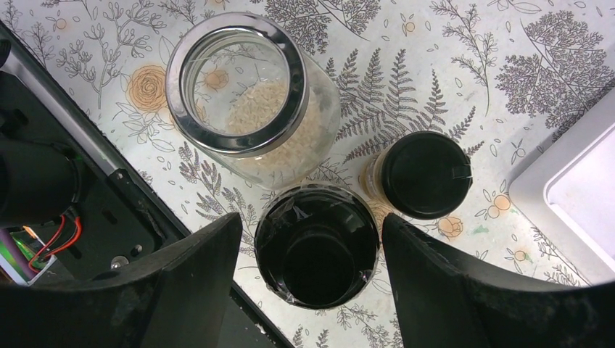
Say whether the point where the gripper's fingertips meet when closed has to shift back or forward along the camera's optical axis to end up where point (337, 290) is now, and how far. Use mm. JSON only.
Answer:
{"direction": "back", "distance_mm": 43}

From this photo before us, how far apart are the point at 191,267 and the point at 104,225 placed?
0.206 metres

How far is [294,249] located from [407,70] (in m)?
0.196

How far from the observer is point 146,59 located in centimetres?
25.8

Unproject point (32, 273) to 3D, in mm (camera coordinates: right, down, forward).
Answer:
(-232, 80, 259)

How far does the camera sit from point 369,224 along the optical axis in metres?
0.140

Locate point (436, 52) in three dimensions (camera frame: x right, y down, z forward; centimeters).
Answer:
(10.0, -9.9, 24.7)

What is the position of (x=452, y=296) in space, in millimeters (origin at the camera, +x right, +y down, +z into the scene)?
(32, 27, 71)

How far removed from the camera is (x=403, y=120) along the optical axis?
24.7 cm

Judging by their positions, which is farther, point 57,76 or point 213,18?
point 57,76

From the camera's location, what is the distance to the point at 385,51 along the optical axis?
0.816 feet

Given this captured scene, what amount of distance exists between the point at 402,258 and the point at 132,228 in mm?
222

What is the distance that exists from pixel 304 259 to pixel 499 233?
0.201m

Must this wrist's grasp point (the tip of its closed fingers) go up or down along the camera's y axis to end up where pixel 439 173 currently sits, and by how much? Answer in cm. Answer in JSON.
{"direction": "up", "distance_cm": 2.0}

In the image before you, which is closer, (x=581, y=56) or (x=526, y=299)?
(x=526, y=299)

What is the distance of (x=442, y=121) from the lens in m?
0.245

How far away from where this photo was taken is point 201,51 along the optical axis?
0.495 ft

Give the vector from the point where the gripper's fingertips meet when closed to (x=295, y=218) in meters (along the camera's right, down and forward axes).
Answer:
(-0.006, -0.001, -0.014)

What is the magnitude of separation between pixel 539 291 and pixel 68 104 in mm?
327

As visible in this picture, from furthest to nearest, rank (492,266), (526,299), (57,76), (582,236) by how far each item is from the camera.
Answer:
(57,76) > (582,236) > (492,266) > (526,299)

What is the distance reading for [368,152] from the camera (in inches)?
9.77

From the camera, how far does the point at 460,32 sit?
246 millimetres

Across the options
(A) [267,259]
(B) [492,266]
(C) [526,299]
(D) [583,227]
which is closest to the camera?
(C) [526,299]

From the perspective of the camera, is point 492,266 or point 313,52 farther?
point 313,52

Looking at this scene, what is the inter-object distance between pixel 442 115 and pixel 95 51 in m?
0.291

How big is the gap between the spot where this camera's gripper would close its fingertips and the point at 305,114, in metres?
0.051

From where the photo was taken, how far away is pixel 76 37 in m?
0.262
